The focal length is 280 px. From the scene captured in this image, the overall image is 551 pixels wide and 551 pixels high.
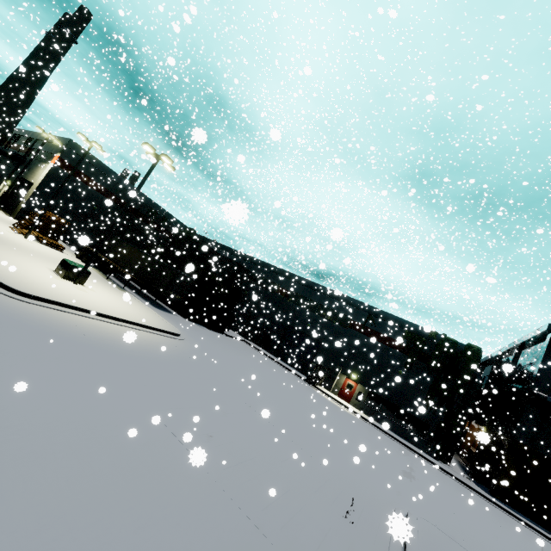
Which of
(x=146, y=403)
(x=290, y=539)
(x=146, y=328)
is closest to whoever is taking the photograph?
(x=290, y=539)

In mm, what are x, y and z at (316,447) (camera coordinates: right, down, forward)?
(1923, 8075, 12953)

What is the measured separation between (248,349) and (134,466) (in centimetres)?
2570

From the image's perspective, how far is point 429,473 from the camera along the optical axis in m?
19.7

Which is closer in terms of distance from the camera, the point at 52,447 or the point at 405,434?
the point at 52,447

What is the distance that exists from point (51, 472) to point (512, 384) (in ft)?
110

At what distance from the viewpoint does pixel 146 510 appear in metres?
5.15

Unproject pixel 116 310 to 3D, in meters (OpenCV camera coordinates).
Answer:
(-9.47, 2.08, 16.42)

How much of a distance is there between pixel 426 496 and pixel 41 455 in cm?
1768

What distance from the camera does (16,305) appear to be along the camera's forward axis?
34.8 feet

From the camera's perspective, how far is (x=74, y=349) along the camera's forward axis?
9.61 m

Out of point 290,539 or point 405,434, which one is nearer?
point 290,539

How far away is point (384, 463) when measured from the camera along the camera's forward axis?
1628 centimetres

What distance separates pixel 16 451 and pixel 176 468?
3.18 m

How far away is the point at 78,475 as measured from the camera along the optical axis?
5.09 m

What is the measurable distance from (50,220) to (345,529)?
33.0m

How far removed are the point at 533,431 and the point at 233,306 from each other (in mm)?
30485

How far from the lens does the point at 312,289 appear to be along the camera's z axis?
36344 mm

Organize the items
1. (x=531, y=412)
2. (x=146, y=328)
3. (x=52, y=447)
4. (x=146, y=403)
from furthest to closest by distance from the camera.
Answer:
(x=531, y=412)
(x=146, y=328)
(x=146, y=403)
(x=52, y=447)

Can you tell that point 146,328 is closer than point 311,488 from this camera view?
No

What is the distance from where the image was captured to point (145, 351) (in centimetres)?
1316

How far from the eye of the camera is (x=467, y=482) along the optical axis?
2272cm

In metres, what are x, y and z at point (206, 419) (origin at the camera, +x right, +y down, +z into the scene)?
(-2.46, 5.13, 9.80)
